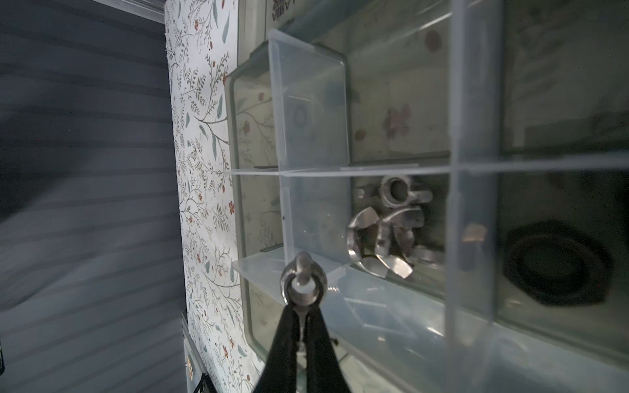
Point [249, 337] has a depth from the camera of 18 centimetres.
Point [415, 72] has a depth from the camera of 11 centimetres.
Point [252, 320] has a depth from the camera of 18 centimetres.
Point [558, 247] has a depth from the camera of 8 centimetres.
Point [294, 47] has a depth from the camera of 11 centimetres.
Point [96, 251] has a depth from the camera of 49 centimetres.
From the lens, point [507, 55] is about 9 centimetres away.
